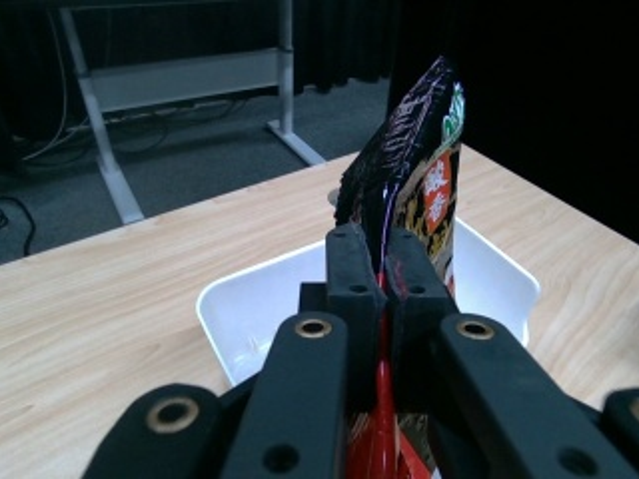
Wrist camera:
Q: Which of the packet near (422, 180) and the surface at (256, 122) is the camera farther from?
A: surface at (256, 122)
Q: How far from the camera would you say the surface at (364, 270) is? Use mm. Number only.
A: 88
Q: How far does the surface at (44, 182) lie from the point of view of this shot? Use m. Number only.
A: 1.645
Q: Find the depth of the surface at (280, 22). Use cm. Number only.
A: 170.1
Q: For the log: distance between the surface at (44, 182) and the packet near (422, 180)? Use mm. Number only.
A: 1858
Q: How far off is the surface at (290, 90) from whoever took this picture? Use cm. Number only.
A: 184.4
